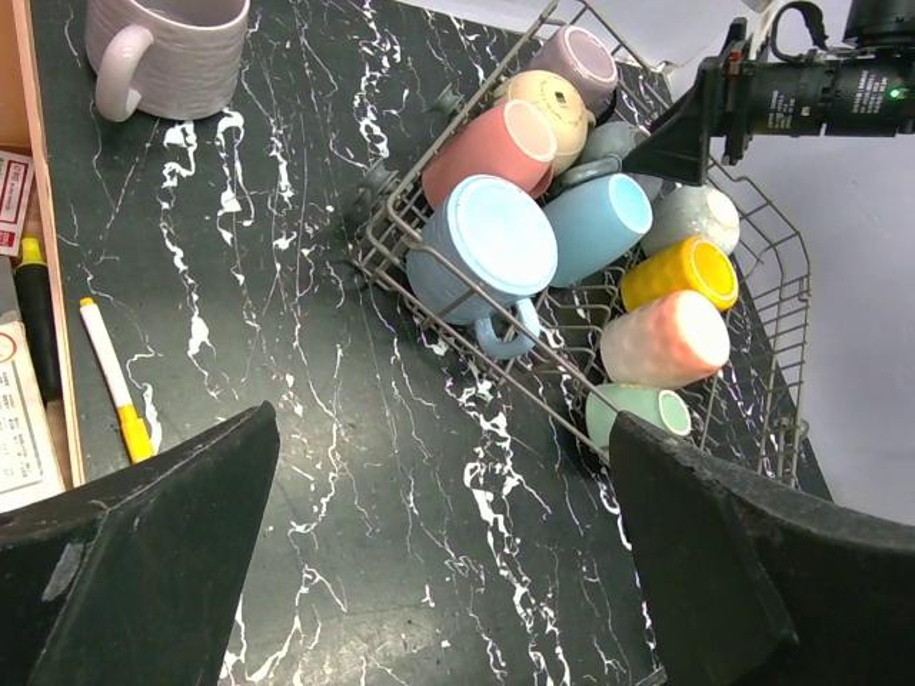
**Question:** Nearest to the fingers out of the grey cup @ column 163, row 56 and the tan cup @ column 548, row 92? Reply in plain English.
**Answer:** The grey cup is the nearer one.

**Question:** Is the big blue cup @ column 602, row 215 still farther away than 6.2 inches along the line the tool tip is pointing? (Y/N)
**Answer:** Y

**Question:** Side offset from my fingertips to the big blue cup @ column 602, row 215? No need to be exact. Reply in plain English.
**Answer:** My estimate is 5 inches to the right.

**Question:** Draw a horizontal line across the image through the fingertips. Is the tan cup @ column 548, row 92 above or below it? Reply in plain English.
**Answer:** The tan cup @ column 548, row 92 appears above the fingertips in the image.

